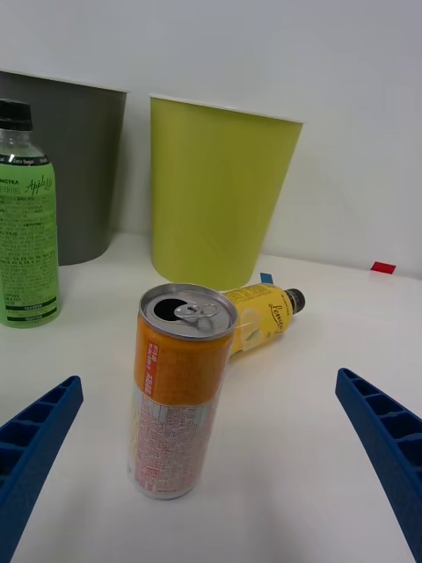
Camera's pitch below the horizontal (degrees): 27 deg
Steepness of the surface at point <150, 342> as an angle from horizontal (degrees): 87 deg
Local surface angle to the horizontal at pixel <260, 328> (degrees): 73 deg
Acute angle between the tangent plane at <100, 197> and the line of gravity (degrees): 6 deg
